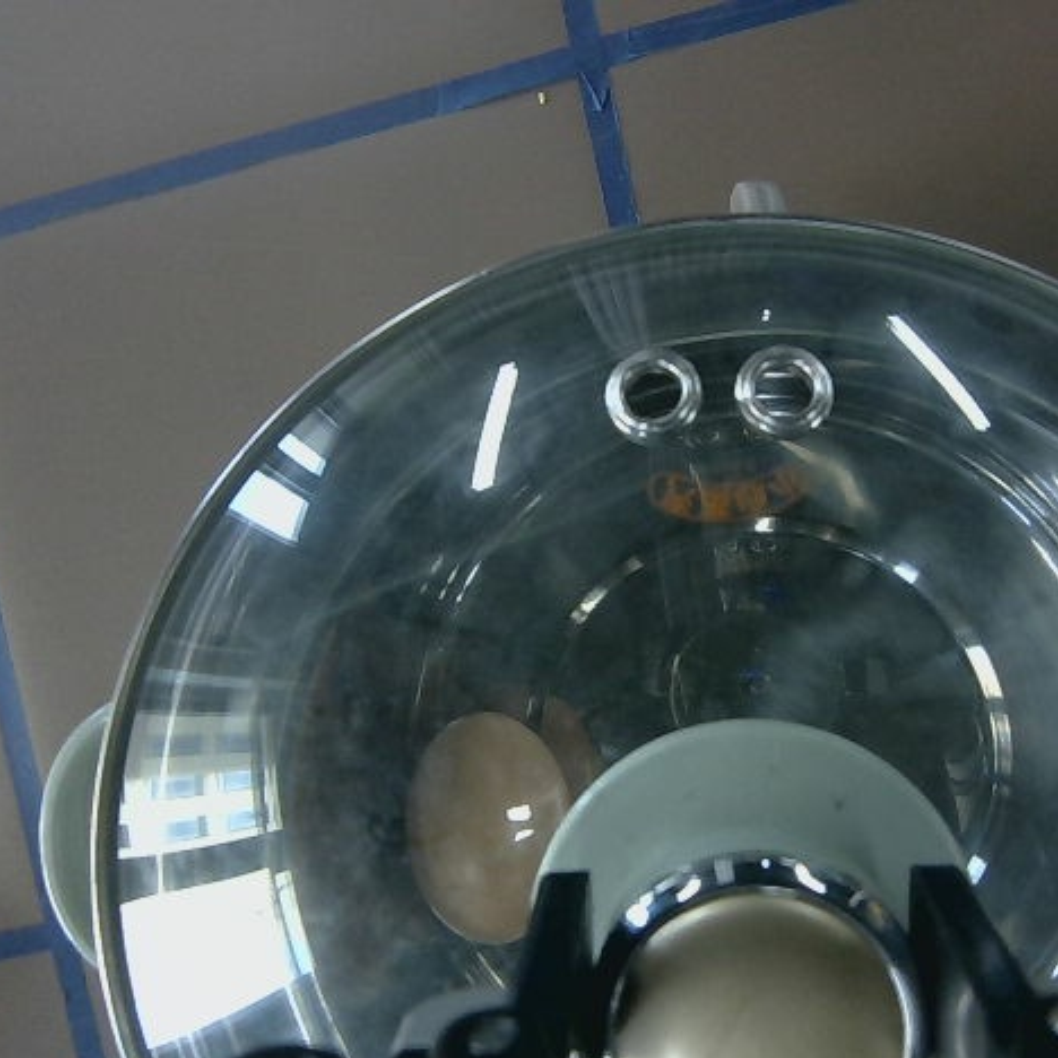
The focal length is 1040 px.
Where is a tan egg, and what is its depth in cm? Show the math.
Pixel: (487, 792)
Edge pixels: (446, 921), (515, 720)
Span in the image = sqrt((515 - 446)**2 + (921 - 720)**2) = 213 px
True span ~ 5.2 cm
Depth = focal length * true span / span in the image = 1040 * 5.2 / 213 = 25.4 cm
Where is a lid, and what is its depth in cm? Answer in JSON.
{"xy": [977, 622], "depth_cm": 26.9}
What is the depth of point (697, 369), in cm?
22.9
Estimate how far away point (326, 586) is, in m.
0.226
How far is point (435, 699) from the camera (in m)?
0.268
